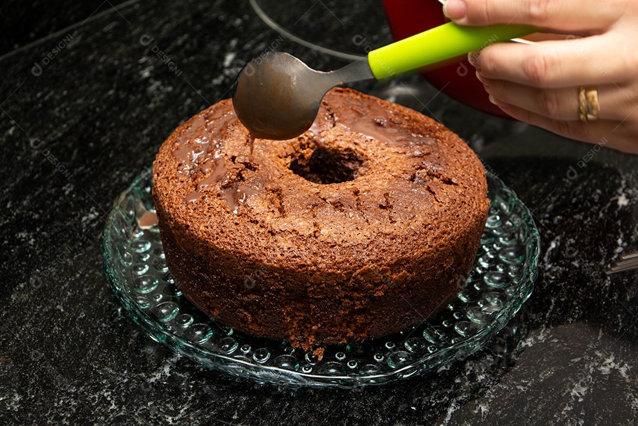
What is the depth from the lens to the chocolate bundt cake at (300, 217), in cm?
87.3
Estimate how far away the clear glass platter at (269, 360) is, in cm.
89.0
